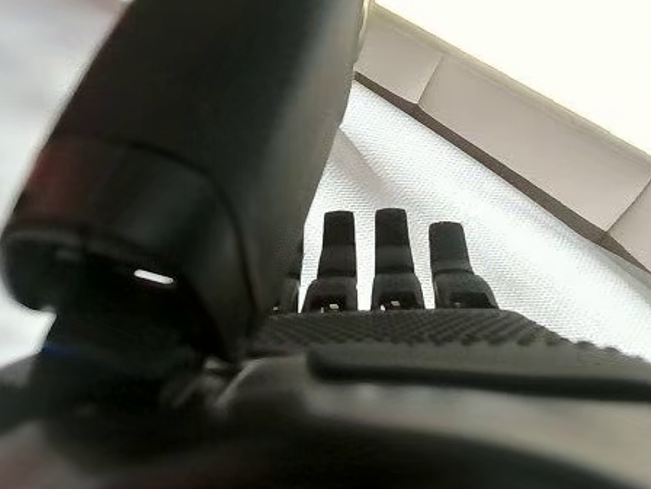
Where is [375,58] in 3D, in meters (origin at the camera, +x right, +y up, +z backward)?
(0.058, 0.215, -0.490)

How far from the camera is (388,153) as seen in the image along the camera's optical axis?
424 millimetres

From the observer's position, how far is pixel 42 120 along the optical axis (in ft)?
1.432

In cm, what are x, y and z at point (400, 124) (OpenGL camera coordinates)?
(7.6, 12.3, -43.7)

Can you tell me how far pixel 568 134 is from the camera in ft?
1.519

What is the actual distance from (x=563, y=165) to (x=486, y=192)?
0.370ft

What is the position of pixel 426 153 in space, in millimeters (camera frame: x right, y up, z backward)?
(100, 90, -426)

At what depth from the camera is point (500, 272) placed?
1.293 ft

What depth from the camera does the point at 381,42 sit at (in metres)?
0.494

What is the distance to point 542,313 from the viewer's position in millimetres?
387

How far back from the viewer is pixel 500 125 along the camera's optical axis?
1.529 ft

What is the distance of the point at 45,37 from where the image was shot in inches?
17.03

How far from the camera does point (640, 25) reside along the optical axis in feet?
1.797
